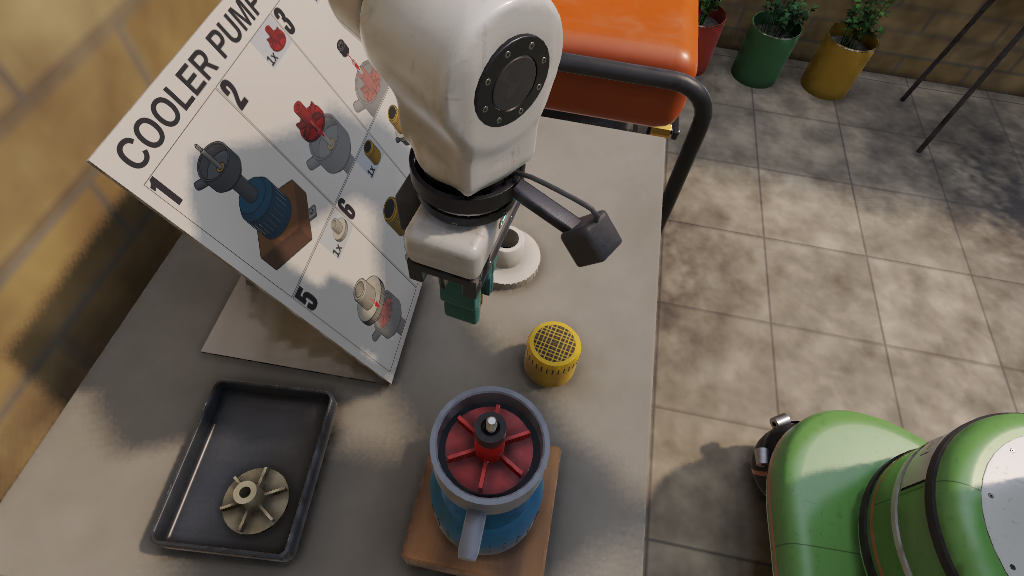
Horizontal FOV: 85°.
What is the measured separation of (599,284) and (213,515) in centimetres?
42.8

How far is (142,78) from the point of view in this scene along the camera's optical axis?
22.28 inches

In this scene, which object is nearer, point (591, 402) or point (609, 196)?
point (591, 402)

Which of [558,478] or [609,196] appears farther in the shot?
[609,196]

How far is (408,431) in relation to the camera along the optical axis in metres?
0.519

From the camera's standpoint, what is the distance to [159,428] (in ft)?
1.665

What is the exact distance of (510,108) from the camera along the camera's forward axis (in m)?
0.269

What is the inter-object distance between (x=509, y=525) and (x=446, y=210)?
22.3cm

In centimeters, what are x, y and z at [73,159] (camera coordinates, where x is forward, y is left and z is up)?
(50.5, 39.7, 11.6)

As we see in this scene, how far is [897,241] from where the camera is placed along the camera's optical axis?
1675 mm

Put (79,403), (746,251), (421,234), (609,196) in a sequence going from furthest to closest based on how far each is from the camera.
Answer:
1. (746,251)
2. (609,196)
3. (79,403)
4. (421,234)

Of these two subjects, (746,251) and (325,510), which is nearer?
(325,510)

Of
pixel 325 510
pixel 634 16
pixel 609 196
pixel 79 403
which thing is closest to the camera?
pixel 325 510

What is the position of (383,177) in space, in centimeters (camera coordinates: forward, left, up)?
(57.0, 13.1, 11.3)

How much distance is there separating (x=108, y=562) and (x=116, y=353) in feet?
0.641

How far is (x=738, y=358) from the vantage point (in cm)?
142.3

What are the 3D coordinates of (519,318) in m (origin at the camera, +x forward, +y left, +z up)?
(0.593, -0.008, -0.032)

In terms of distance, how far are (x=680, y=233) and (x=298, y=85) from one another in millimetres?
1345

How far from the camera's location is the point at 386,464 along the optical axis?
0.501 metres

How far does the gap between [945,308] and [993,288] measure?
0.623ft

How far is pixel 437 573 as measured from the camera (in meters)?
0.455

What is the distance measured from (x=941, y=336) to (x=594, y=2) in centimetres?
134.5

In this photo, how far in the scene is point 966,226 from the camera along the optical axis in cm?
172.5
